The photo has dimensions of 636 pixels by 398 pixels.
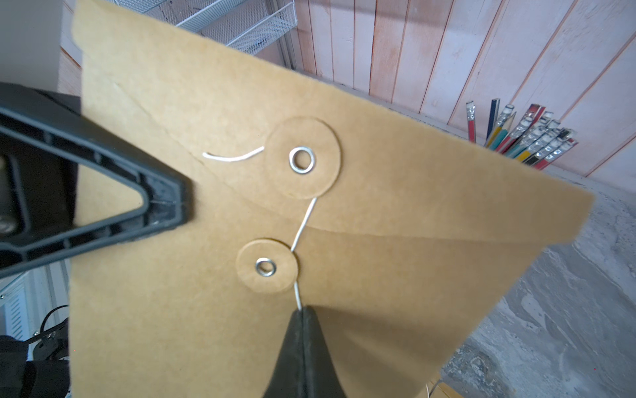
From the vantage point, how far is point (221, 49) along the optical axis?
0.07 m

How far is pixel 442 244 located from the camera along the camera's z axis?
77 mm

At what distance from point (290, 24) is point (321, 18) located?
0.268 feet

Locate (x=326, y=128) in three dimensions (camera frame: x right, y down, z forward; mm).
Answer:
(7, -20, 72)

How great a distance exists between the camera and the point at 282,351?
2.82 inches

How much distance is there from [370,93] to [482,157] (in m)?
0.59

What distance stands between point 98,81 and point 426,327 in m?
0.14

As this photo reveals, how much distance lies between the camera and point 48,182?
8.0cm

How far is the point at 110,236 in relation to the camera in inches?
3.17

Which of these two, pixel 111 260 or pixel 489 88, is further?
pixel 489 88

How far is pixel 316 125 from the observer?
7.2 centimetres

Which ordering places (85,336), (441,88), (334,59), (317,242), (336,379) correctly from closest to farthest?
(336,379) < (317,242) < (85,336) < (441,88) < (334,59)

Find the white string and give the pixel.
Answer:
(310, 209)

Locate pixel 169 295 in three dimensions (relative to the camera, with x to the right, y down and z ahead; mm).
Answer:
(-59, 40, 97)

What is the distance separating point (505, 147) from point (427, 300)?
231mm

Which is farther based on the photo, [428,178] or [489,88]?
[489,88]

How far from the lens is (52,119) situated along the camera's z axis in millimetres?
71

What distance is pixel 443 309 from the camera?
0.08m
